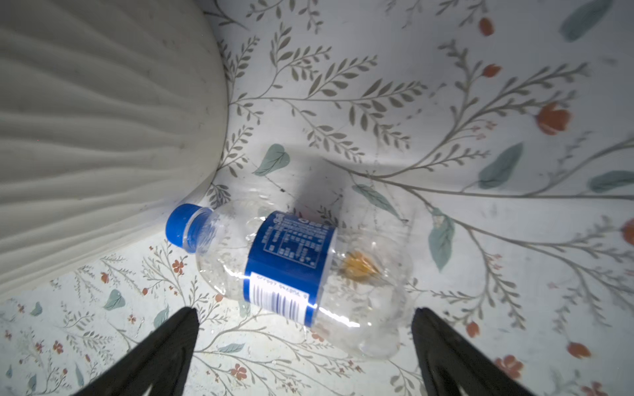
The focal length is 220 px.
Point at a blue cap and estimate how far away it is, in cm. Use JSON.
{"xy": [181, 216], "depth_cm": 15.2}
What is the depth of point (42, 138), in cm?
7.4
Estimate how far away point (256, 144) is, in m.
0.173
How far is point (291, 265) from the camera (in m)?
0.117
